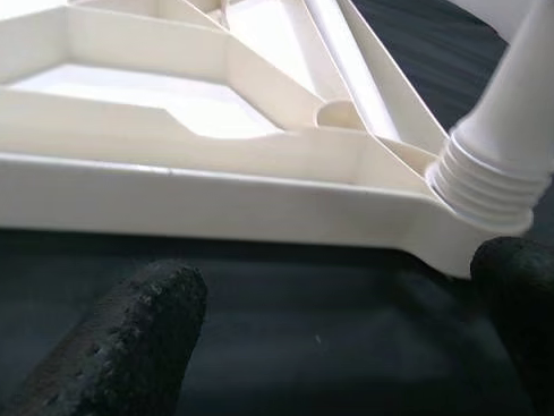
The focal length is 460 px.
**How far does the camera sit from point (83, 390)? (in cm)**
6 cm

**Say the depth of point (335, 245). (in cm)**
24 cm

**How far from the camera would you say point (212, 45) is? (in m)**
0.31 m

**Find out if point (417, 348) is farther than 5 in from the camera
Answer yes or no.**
yes

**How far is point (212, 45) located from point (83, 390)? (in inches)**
11 in

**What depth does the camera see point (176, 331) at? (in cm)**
8 cm

